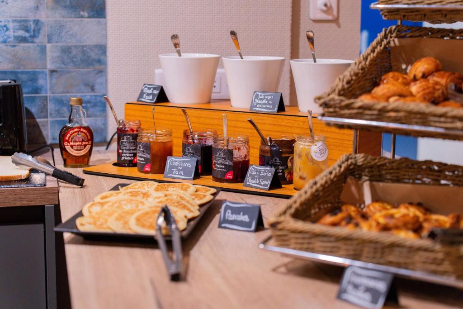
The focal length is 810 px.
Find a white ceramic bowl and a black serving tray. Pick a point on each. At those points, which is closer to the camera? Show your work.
White ceramic bowl: at (251, 77), depth ≈ 203.9 cm
Black serving tray: at (128, 236), depth ≈ 159.5 cm
Comparison: 159.5 < 203.9
Closer to the camera: black serving tray
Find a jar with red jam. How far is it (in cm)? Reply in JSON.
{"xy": [230, 159], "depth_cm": 195.8}
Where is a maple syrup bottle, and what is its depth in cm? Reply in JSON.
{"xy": [76, 137], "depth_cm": 213.3}
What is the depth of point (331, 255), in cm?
143.9
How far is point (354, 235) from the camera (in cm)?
140.3
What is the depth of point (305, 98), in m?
1.983
